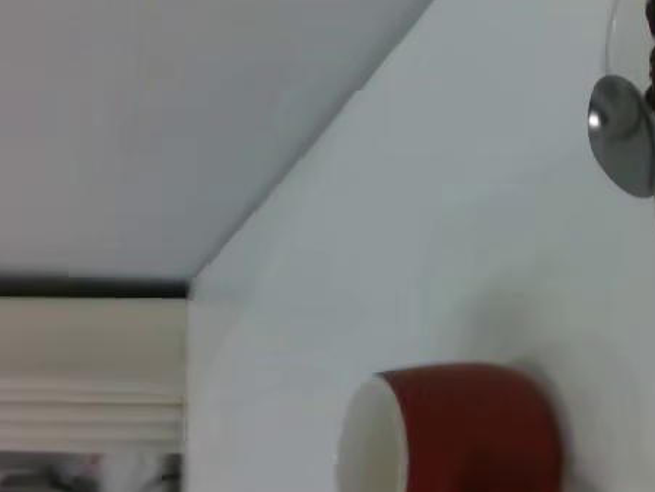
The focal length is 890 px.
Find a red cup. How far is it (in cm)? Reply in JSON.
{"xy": [450, 450], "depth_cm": 38.6}
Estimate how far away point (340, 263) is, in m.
0.68
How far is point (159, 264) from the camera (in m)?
1.00
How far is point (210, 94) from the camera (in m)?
0.68
